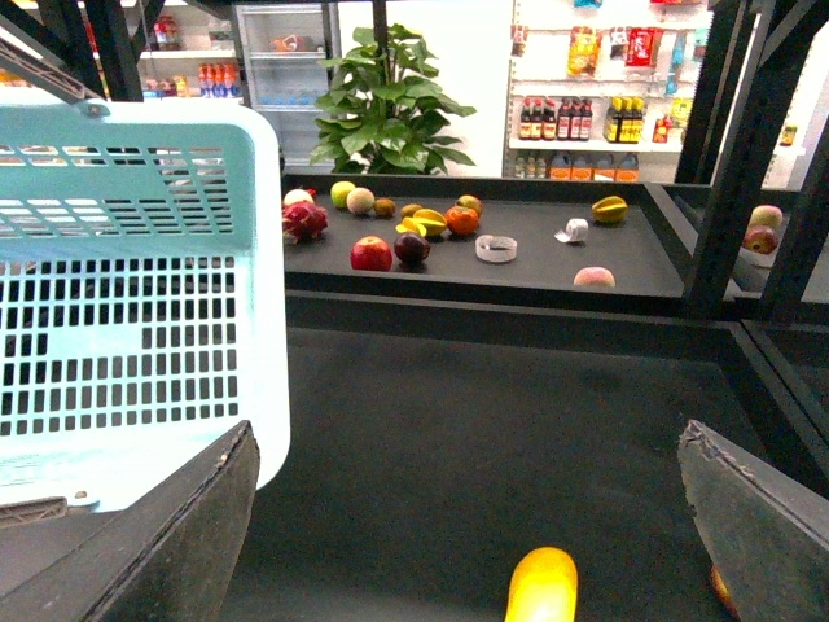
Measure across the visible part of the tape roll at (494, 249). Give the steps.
Physical size ≈ 9.2 cm
Edge pixels: (476, 248), (516, 248)
Size in the image = 516 − 476 = 40 px
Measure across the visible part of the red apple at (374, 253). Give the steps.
Physical size ≈ 8.7 cm
Edge pixels: (351, 253), (391, 253)
Size in the image = 391 − 351 = 40 px
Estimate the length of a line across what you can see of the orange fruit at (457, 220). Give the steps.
Physical size ≈ 8.2 cm
Edge pixels: (446, 220), (478, 220)
Size in the image = 478 − 446 = 32 px
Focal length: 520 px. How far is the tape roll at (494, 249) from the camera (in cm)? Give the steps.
Distance from the camera = focal length × physical size ÷ size in the image = 520 × 9.2 ÷ 40 = 119.6 cm
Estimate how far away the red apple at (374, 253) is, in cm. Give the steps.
Distance from the camera = focal length × physical size ÷ size in the image = 520 × 8.7 ÷ 40 = 113.1 cm
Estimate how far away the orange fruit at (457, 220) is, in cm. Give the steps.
Distance from the camera = focal length × physical size ÷ size in the image = 520 × 8.2 ÷ 32 = 133.2 cm
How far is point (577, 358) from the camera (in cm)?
87.0
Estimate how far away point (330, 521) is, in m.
0.602
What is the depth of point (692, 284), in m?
0.843
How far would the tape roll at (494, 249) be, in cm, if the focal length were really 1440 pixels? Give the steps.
Distance from the camera = focal length × physical size ÷ size in the image = 1440 × 9.2 ÷ 40 = 331.2 cm
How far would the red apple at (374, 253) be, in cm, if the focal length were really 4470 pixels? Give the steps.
Distance from the camera = focal length × physical size ÷ size in the image = 4470 × 8.7 ÷ 40 = 972.2 cm
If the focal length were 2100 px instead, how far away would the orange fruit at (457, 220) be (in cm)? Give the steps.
Distance from the camera = focal length × physical size ÷ size in the image = 2100 × 8.2 ÷ 32 = 538.1 cm
